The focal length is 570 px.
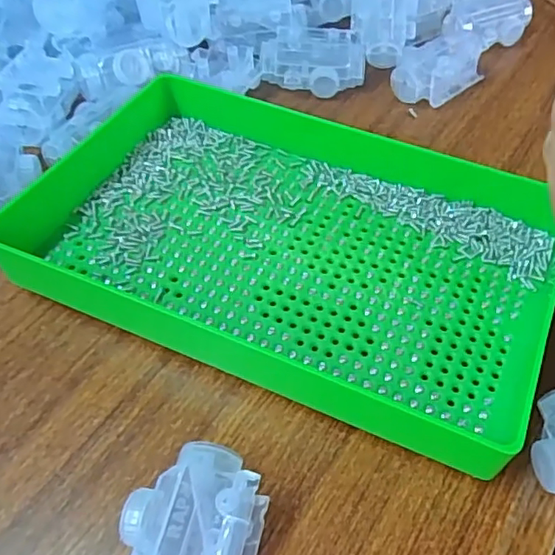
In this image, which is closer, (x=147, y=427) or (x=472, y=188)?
(x=147, y=427)

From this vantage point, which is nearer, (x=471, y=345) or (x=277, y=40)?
(x=471, y=345)

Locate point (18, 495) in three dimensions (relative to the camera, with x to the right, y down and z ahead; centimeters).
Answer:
(-9.9, 8.4, 22.8)

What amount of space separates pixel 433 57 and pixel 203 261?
211 millimetres

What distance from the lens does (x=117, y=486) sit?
0.228 metres

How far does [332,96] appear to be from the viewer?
0.390 m

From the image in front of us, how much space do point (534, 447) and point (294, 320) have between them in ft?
0.374

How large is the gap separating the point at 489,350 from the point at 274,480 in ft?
0.358

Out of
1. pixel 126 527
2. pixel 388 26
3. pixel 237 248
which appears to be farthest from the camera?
pixel 388 26

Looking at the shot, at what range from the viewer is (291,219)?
0.980 feet

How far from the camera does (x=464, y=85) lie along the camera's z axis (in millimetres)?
390

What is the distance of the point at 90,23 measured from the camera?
0.356m

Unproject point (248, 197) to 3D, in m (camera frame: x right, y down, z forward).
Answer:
(-0.015, -0.042, 0.310)

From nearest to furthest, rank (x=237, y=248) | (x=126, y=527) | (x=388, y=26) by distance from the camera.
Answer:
(x=126, y=527) → (x=237, y=248) → (x=388, y=26)

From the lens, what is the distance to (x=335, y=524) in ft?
0.706

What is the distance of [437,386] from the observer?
23.7cm

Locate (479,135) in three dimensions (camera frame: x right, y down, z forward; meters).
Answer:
(0.130, -0.091, 0.362)

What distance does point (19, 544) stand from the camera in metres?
0.217

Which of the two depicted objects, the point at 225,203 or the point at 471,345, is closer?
the point at 471,345

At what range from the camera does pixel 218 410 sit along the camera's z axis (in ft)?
0.813

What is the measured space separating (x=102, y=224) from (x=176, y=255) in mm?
45

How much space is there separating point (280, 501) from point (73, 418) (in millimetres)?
94
